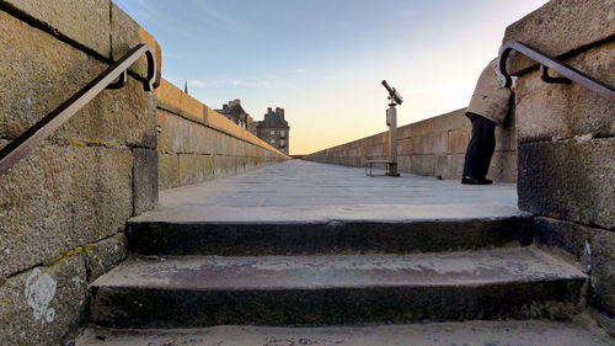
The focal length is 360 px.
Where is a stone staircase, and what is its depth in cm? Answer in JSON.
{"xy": [331, 275], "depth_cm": 177.0}
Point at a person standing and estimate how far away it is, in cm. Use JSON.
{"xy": [485, 122], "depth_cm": 398.6}
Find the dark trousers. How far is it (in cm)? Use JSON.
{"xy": [480, 147], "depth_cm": 400.1}
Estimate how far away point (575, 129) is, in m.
1.837
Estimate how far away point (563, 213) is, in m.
1.894
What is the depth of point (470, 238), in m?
1.988
